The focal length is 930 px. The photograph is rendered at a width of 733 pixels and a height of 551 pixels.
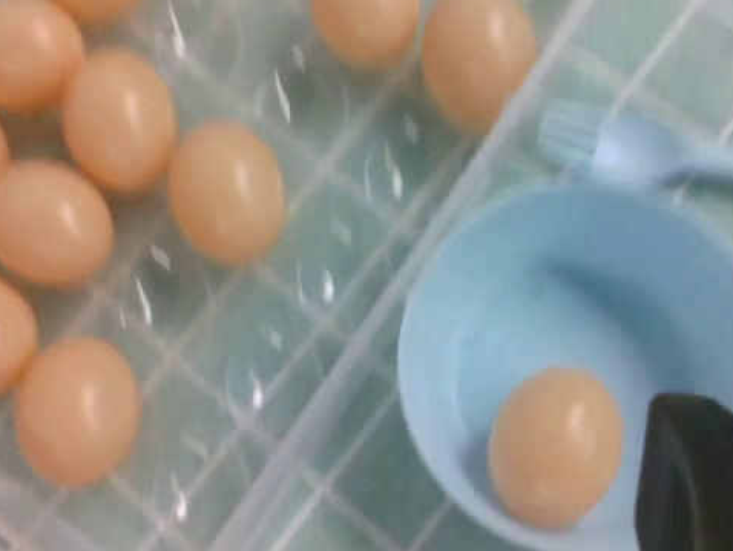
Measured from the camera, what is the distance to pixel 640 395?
349 mm

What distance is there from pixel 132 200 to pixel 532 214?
0.538 ft

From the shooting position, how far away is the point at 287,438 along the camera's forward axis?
1.150 ft

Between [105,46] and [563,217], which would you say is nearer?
[563,217]

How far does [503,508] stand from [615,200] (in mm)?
113

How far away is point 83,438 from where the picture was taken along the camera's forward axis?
1.098ft

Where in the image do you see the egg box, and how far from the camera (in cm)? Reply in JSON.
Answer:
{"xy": [287, 396], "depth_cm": 36.8}

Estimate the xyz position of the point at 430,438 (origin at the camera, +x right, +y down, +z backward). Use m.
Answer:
(0.022, 0.056, -0.319)

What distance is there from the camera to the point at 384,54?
37.0 centimetres

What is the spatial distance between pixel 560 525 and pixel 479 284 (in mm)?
92

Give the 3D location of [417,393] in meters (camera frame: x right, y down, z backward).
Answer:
(0.018, 0.041, -0.324)

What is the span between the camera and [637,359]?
35.0 centimetres

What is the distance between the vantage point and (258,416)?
368mm

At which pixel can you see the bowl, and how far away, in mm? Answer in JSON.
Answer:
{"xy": [583, 243], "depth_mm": 340}

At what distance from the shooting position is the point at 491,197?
1.241 feet

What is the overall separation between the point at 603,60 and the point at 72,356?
0.24 m

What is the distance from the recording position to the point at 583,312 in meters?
0.36
